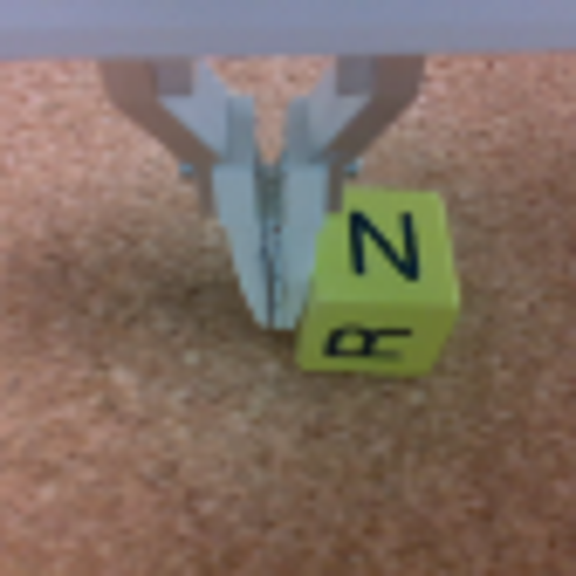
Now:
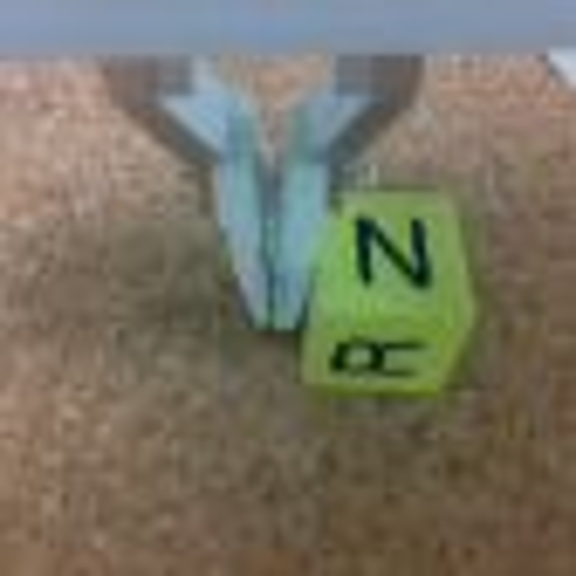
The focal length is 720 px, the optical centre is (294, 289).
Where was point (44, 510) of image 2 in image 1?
[510, 460]
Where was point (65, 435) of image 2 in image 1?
[508, 396]
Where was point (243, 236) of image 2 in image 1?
moved
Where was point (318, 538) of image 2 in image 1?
out of view
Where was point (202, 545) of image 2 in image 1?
out of view
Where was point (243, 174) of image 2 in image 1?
moved
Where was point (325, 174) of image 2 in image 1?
moved
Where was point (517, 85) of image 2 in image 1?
out of view
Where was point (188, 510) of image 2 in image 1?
out of view
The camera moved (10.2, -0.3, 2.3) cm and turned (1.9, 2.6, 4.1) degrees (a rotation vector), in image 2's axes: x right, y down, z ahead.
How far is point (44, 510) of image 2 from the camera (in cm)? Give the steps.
Same point in image 1: (510, 460)
Lens distortion: small
Corrected for the turn = (510, 460) rotated by (-1.9, -2.6, -4.1) degrees = (489, 468)
Disparity in x = 489 − 44 = 445 px
Pixels from centre = 489 − 294 = 195 px
Depth = (focal length × move right − pixels from centre × move ahead) / disparity = (720 × 10.2 − 195 × 2.3) / 445 = (7344 − 448.5) / 445 = 6895.5 / 445 = 15.5 cm
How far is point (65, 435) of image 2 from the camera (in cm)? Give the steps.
Same point in image 1: (508, 396)
Lens distortion: small
Corrected for the turn = (508, 396) rotated by (-1.9, -2.6, -4.1) degrees = (482, 405)
Disparity in x = 482 − 65 = 417 px
Pixels from centre = 482 − 294 = 188 px
Depth = (focal length × move right − pixels from centre × move ahead) / disparity = (720 × 10.2 − 188 × 2.3) / 417 = (7344 − 432.4) / 417 = 6911.6 / 417 = 16.6 cm
